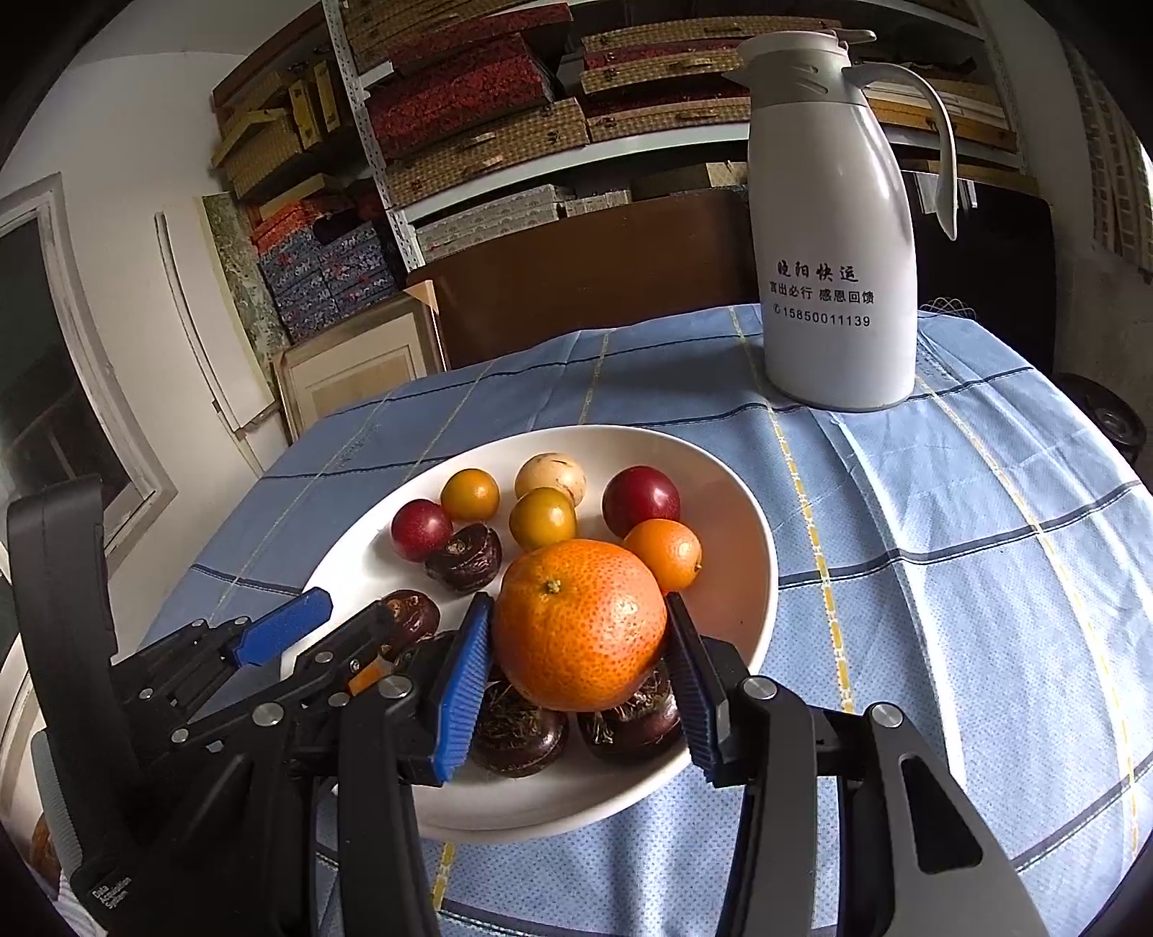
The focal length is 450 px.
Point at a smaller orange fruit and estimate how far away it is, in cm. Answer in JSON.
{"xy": [666, 548], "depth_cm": 18.6}
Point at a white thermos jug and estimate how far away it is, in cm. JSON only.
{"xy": [826, 190], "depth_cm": 21.1}
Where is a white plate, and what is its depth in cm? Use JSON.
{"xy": [730, 600], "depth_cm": 17.5}
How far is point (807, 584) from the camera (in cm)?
19.3
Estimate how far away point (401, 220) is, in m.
0.98
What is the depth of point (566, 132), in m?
0.80
